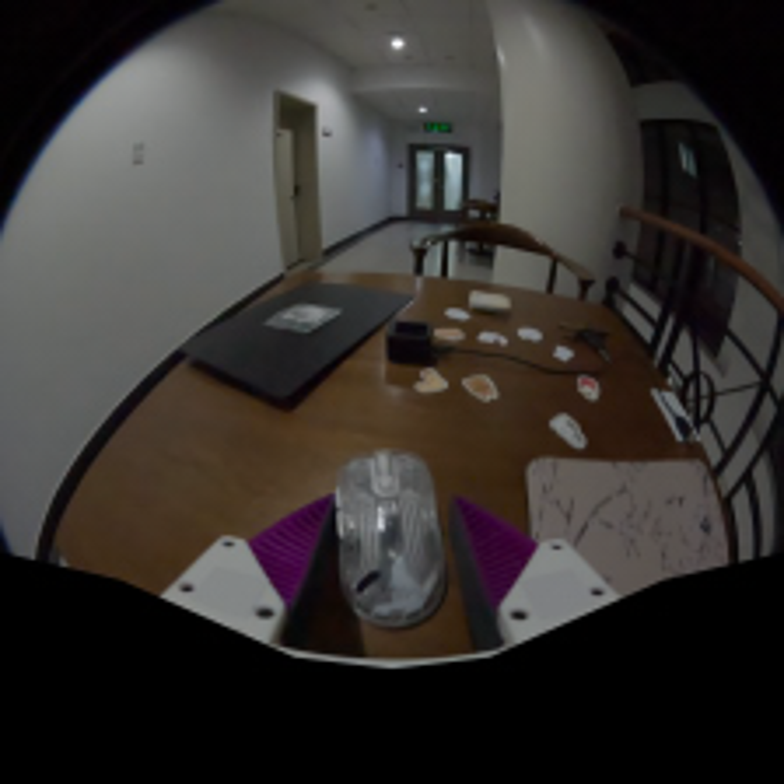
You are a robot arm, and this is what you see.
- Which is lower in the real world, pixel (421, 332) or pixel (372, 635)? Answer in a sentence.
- It's pixel (372, 635).
